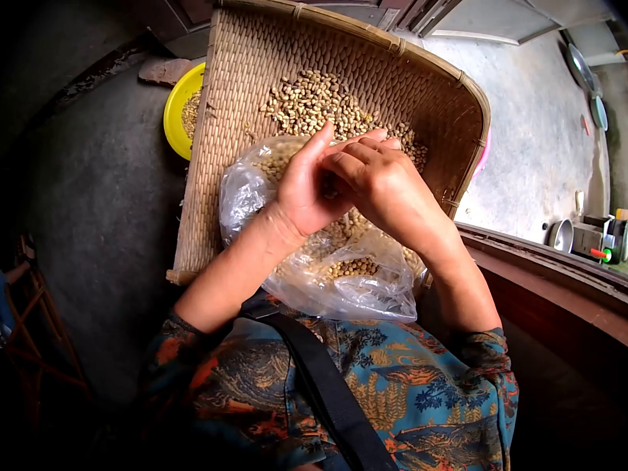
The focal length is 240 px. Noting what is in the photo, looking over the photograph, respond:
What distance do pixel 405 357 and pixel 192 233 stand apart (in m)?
0.342

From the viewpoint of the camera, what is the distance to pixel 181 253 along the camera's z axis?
13.64 inches

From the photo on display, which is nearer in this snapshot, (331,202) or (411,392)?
(411,392)

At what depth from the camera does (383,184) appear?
19.0cm

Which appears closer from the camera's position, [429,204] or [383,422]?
[383,422]

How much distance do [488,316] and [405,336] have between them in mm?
135

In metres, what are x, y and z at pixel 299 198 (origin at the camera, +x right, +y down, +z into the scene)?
(-0.015, -0.038, 0.245)

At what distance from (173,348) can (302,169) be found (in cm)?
24.4

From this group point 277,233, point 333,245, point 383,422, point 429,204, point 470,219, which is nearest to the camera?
point 383,422

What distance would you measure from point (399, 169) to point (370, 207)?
4.2cm

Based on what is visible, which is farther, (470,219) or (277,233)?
(470,219)

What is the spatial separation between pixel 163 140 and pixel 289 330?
89.9 centimetres

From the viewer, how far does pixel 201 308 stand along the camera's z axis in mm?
255

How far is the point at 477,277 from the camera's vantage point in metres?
0.237

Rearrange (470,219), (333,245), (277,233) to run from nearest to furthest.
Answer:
(277,233) → (333,245) → (470,219)

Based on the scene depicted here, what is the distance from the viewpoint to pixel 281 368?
0.177m

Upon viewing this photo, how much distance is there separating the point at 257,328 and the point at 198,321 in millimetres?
94

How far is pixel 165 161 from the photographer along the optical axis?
779 millimetres

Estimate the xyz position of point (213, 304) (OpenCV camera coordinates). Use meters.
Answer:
(-0.118, 0.080, 0.259)

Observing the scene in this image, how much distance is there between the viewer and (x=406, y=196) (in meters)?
0.196

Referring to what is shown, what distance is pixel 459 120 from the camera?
0.943 feet

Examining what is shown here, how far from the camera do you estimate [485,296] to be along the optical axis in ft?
0.797

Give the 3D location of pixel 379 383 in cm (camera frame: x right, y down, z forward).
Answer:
(5.7, 13.1, 17.8)
